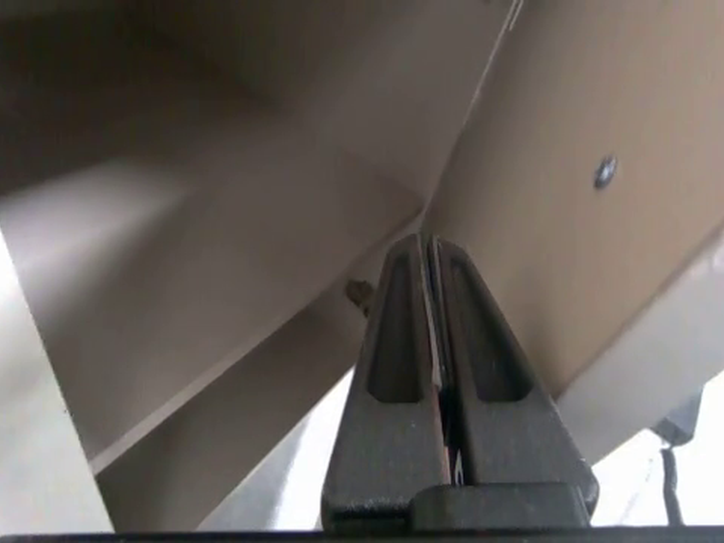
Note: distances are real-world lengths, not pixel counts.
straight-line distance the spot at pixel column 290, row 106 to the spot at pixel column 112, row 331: 322mm
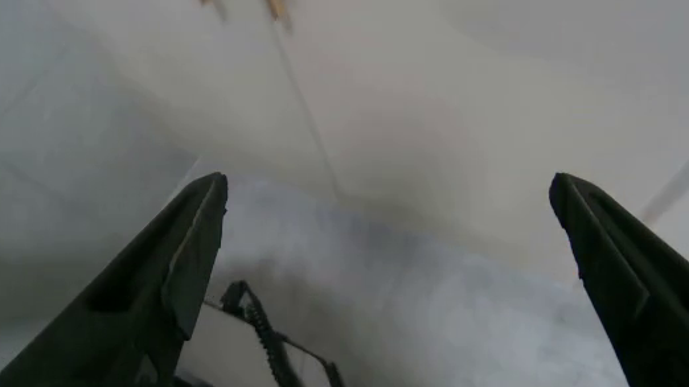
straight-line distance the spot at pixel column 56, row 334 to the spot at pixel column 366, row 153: 481mm
